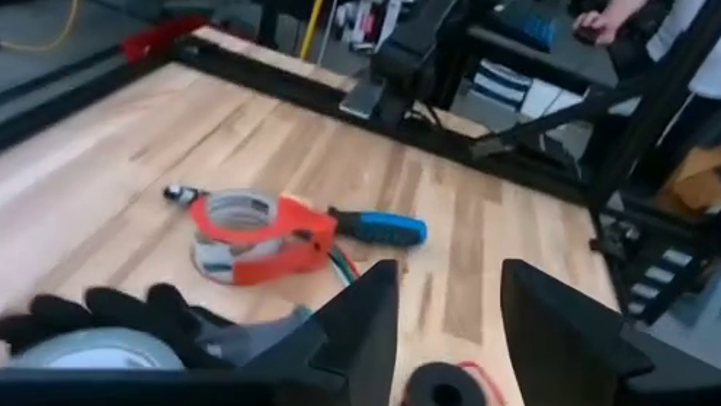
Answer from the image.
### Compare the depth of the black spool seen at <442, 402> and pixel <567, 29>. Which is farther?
pixel <567, 29>

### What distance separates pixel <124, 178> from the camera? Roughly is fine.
54 centimeters

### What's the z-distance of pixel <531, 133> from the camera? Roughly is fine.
72 centimeters

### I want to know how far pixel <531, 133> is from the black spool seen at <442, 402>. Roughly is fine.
48 centimeters

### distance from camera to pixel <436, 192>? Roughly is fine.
68 centimeters

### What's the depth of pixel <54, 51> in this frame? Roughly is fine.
235 centimeters

